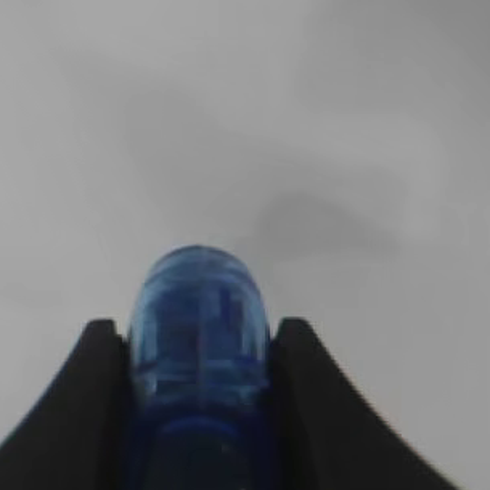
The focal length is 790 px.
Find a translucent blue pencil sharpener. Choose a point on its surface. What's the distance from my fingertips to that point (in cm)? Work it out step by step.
Where the fingertips would meet: at (191, 340), depth ~ 12.1 cm
Translucent blue pencil sharpener: at (196, 368), depth ~ 9.4 cm
Ahead = object depth - fingertip depth = 9.4 - 12.1 = -2.7 cm
Right of the fingertips ~ 0.1 cm
Down from the fingertips ~ -0.2 cm
Straight-line distance = sqrt(ahead**2 + right**2 + down**2) = sqrt((-2.7)**2 + 0.1**2 + (-0.2)**2) = 2.7 cm
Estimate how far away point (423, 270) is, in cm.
16.9
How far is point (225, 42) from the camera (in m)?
0.154
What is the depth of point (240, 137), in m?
0.163
